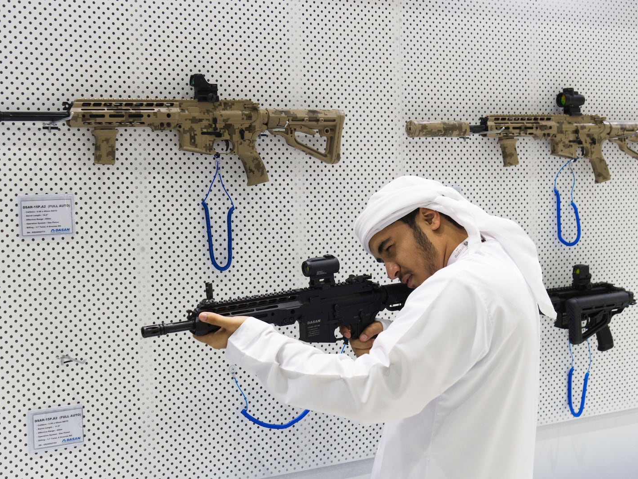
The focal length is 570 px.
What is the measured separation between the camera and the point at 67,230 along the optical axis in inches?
68.9

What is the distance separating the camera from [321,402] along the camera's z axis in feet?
4.30

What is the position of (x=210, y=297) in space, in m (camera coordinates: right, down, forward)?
(-0.29, 0.15, 1.52)

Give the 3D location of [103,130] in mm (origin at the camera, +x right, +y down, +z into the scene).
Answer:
(-641, -326, 1708)

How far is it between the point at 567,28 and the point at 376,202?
157 cm

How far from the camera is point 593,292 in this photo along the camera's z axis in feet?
8.08

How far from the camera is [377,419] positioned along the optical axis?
50.7 inches

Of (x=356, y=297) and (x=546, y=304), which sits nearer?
(x=546, y=304)

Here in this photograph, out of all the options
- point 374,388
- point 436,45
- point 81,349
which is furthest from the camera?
point 436,45

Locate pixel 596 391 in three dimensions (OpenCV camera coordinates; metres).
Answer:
(1.28, 0.71, 2.61)

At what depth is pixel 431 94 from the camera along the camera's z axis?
223 cm

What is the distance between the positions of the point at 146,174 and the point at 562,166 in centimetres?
175

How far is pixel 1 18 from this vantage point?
1656 mm

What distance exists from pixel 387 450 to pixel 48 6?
1614mm

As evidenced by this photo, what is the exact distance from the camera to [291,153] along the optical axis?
79.8 inches

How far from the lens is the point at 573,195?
2.51 meters

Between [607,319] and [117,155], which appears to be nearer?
[117,155]

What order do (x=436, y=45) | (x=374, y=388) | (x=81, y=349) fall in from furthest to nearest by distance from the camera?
(x=436, y=45)
(x=81, y=349)
(x=374, y=388)

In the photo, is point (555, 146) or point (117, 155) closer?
point (117, 155)

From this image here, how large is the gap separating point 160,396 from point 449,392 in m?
1.00

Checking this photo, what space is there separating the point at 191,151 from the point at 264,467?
1.14 m

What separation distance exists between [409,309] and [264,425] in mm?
907

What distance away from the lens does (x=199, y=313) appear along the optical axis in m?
1.44
